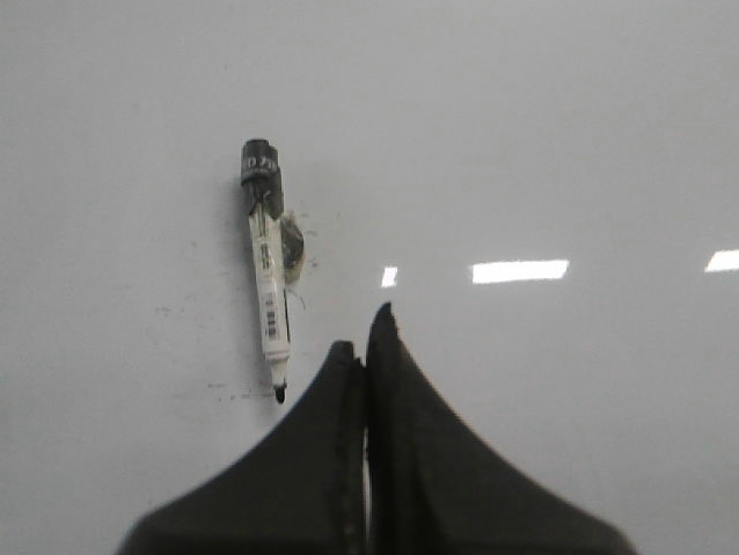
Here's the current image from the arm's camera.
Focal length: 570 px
**Report the depth value at the spot at column 594, row 386. No need to be exact.**
32 cm

**How far back from the lens is the spot at column 150, row 116? No need to be exact.**
33 cm

**whether the spot at column 277, row 503 is farther from the viewer than the spot at column 687, row 505**
no

**what depth is the spot at column 460, row 64 at
No need to be exact.**
34 cm

**Depth reading at the spot at column 338, row 265? No need to be exact.**
33 cm

**Depth to the spot at column 58, row 517, please. No need to be exact.**
30 cm

